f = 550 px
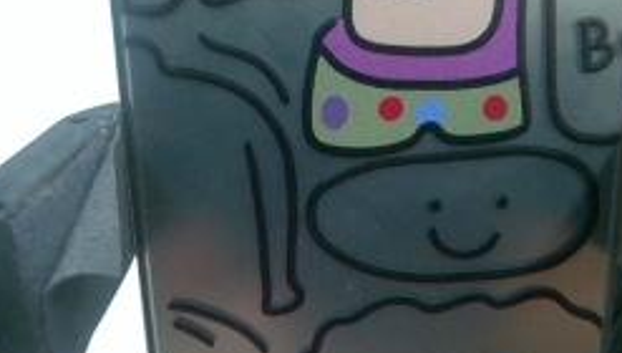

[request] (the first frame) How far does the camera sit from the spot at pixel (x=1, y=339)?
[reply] approximately 7.5 centimetres
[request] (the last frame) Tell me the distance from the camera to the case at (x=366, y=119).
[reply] approximately 9.1 centimetres
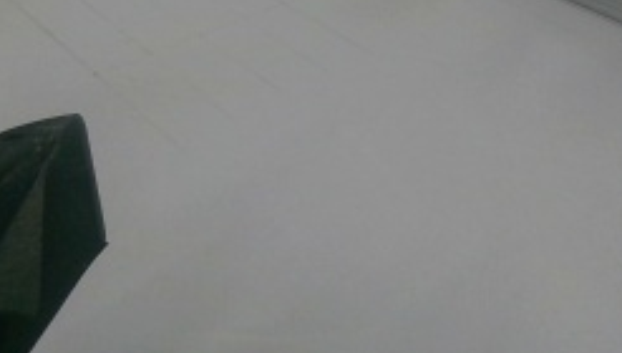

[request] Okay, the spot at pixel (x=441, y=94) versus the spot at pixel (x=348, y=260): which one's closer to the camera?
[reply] the spot at pixel (x=348, y=260)
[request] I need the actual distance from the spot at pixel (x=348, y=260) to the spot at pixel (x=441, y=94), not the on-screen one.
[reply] approximately 15.8 centimetres
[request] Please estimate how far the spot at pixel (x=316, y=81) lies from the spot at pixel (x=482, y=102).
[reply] approximately 11.5 centimetres
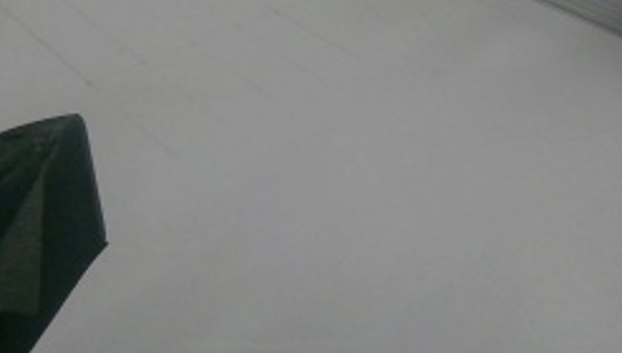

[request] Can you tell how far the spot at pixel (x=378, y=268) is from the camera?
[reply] approximately 27.4 centimetres
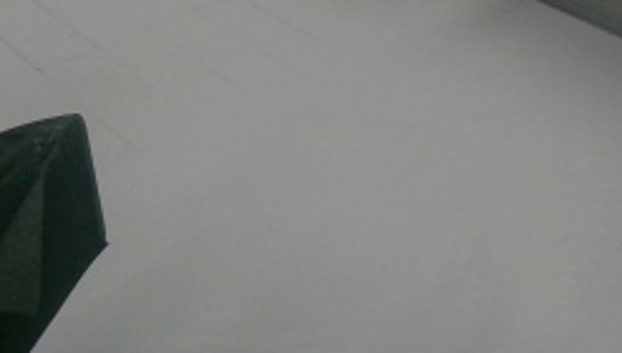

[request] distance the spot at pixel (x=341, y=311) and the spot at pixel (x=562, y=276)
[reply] approximately 11.4 centimetres
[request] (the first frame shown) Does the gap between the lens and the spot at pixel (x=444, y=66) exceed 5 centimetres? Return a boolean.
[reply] true
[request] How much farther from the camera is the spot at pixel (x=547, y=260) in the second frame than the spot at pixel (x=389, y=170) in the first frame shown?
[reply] 18.8 centimetres
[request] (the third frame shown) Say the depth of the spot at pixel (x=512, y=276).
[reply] approximately 27.3 centimetres
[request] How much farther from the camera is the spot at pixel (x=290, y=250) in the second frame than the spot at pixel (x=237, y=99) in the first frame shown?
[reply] 19.2 centimetres
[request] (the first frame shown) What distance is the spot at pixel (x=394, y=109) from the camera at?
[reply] approximately 9.5 centimetres
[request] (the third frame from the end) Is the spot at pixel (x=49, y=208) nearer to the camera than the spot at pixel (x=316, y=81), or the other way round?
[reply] the spot at pixel (x=49, y=208)
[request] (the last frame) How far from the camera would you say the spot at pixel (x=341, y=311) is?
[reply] approximately 24.4 centimetres
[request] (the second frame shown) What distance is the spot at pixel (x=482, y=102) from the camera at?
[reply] approximately 36.8 centimetres
